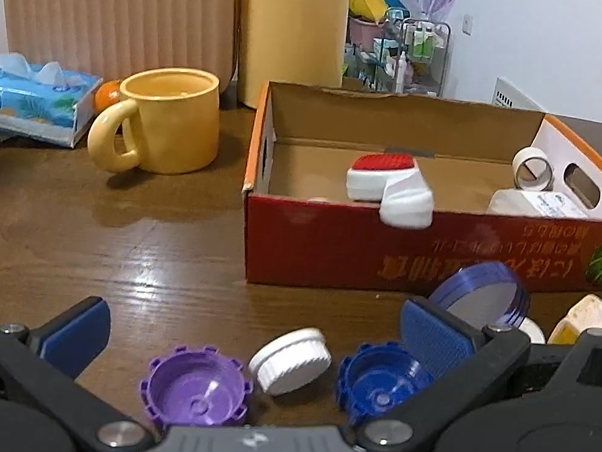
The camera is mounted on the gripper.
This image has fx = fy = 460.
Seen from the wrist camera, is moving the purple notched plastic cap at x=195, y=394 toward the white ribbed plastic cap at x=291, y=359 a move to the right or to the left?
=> Right.
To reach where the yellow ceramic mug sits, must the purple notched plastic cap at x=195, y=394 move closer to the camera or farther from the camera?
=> Farther.
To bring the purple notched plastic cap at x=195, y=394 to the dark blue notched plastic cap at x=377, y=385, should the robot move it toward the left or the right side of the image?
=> Right.
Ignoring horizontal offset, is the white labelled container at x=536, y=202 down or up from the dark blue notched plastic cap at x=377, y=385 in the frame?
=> Up.
